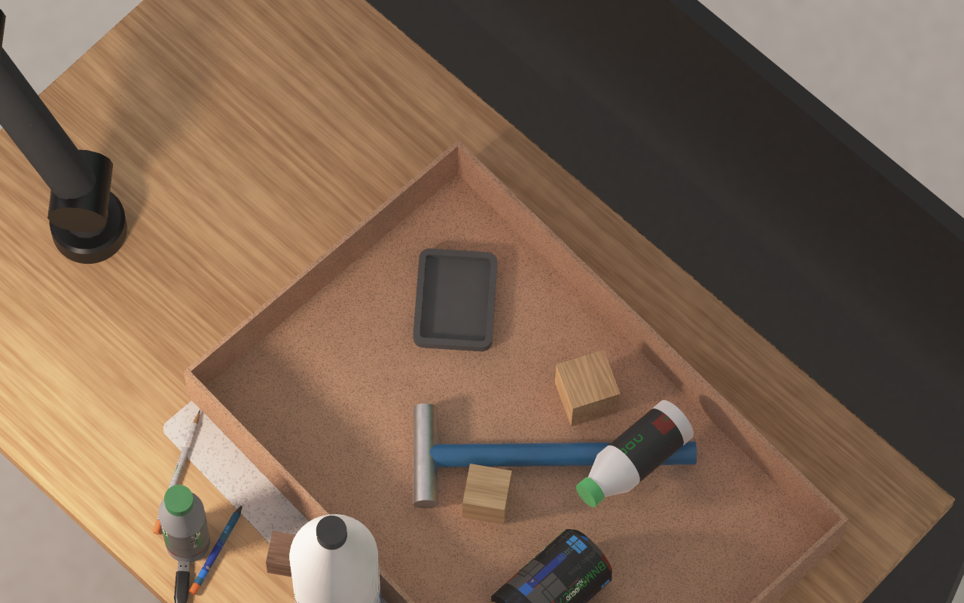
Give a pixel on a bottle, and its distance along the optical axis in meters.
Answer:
[335, 562], 3.415 meters

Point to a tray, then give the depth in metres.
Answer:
(455, 300), 3.816 metres

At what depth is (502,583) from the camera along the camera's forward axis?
12.118 ft

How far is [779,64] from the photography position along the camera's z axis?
4983 millimetres

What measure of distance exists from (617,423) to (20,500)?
48.54 inches

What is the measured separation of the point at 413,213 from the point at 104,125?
0.36 meters

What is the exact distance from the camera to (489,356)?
3.79 m

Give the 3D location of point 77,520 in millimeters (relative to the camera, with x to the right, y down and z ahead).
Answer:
(-433, 234, 3730)

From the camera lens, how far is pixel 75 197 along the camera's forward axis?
12.195 feet

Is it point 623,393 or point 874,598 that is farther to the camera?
point 874,598

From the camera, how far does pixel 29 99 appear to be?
354.3 cm

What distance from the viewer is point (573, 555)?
11.911 feet

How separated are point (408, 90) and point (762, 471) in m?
0.60

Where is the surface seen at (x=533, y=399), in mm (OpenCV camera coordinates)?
(56, 107, 3775)

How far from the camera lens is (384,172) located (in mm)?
3884

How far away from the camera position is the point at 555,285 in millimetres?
3827

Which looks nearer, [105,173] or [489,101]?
[105,173]

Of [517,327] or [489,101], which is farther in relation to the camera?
[489,101]

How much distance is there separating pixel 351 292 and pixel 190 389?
215mm
